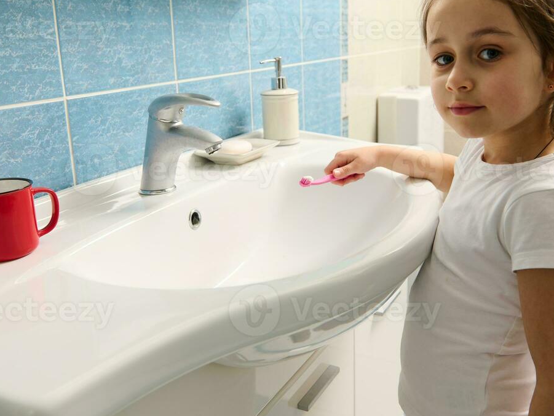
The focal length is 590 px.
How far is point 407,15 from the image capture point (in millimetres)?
2043

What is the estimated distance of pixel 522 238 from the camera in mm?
630

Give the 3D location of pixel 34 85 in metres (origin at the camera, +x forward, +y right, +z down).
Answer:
(0.78, -0.32, -0.16)

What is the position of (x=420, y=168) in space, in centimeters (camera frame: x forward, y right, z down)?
(93, 23, -6)

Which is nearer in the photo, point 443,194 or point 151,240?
point 151,240

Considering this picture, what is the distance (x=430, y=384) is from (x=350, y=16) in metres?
1.11

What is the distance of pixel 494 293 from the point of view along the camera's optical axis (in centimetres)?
71

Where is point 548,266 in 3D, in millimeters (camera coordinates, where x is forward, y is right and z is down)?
(604, 283, 60)

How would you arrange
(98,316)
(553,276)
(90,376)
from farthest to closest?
(553,276)
(98,316)
(90,376)

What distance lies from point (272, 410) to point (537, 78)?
0.51 meters

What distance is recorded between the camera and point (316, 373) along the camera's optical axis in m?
0.86

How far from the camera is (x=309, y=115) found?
4.78 ft

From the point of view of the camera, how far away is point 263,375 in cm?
70

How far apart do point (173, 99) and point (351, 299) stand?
0.41 metres

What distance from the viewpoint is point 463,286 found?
0.74 meters

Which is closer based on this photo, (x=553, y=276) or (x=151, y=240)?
(x=553, y=276)

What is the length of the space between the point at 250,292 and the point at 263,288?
0.6 inches

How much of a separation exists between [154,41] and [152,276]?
42 centimetres

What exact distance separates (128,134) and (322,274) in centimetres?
51

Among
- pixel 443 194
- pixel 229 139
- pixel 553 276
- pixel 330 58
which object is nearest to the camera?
pixel 553 276

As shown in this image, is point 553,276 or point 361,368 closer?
point 553,276

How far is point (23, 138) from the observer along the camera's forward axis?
0.78 metres

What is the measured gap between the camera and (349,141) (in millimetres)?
1169
